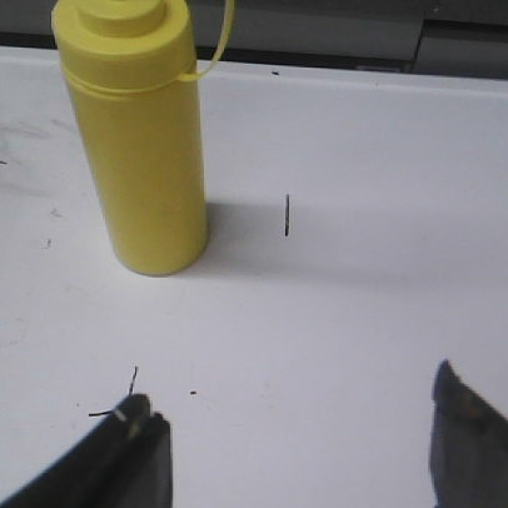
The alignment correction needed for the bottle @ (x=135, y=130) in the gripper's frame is 2.9 in left and 1.1 in up.
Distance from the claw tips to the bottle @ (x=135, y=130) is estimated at 8.3 in.
